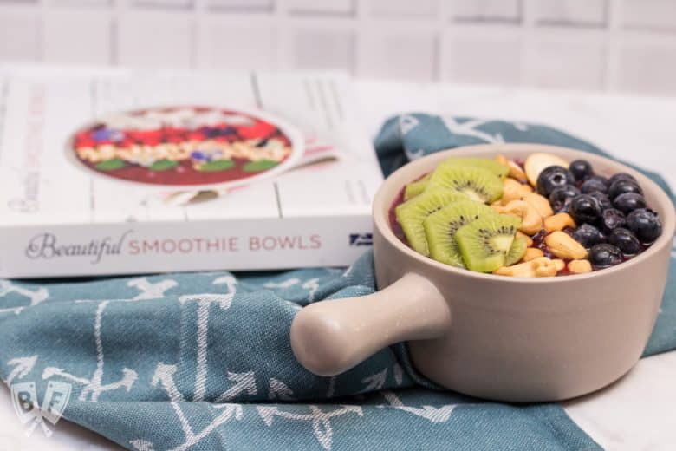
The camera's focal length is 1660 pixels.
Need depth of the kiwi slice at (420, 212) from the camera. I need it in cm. 73.1 cm
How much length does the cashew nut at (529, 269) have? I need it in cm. 2.6 cm
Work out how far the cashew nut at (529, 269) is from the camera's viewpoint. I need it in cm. 70.3 cm
